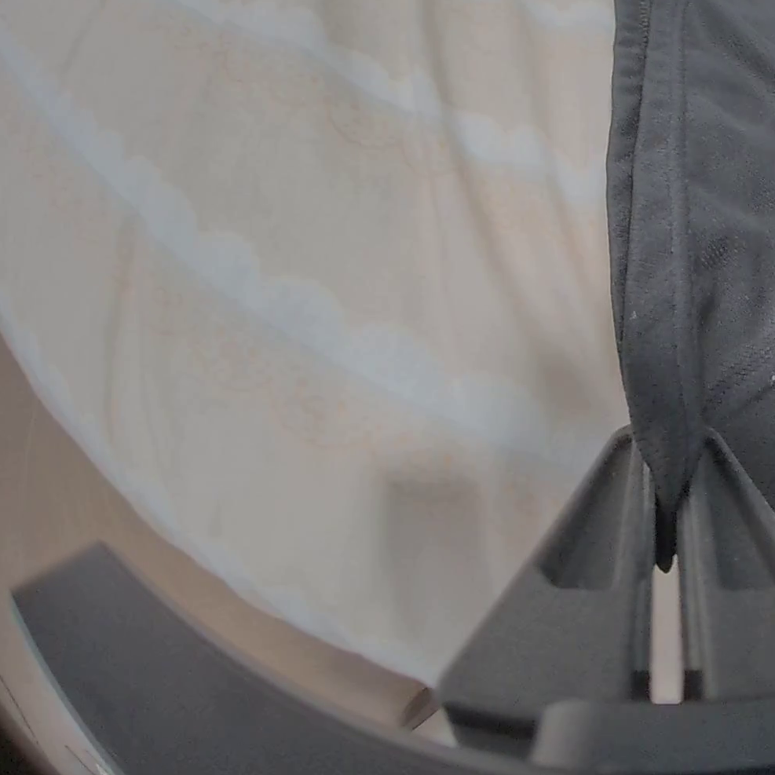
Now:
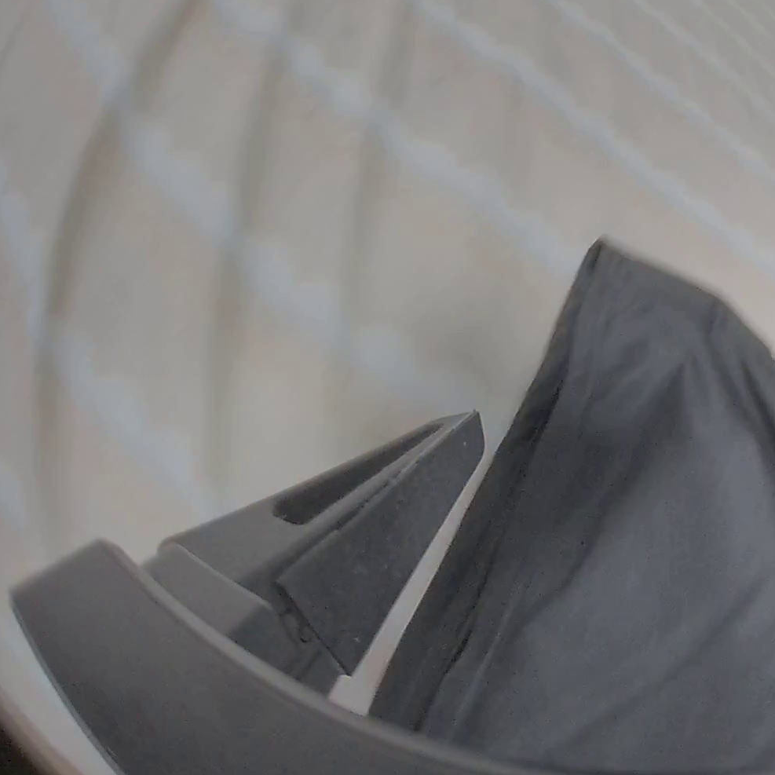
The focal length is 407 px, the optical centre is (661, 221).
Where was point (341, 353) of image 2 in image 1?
out of view
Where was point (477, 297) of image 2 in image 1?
out of view
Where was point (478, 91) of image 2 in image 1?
out of view
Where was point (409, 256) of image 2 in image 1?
out of view
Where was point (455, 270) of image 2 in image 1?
out of view
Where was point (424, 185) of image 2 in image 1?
out of view
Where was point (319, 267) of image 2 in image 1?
out of view
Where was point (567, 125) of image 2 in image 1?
out of view
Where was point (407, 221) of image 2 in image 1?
out of view
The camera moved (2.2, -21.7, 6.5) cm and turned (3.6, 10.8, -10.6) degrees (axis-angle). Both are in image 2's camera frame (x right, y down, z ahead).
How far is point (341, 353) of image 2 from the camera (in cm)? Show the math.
Match in image 1: out of view, so can't triangulate
Estimated depth ≈ 11.2 cm
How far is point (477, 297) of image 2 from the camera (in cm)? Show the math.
Match in image 1: out of view, so can't triangulate
Estimated depth ≈ 15.0 cm
